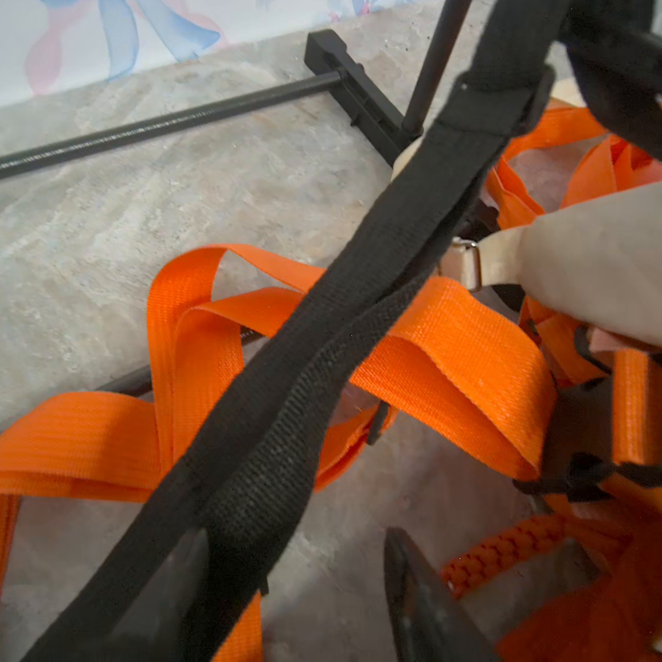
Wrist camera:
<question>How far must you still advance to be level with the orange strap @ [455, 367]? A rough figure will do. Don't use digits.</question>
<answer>six centimetres</answer>
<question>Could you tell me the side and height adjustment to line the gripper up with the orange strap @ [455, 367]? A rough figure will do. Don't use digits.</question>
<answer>six centimetres right and one centimetre up</answer>
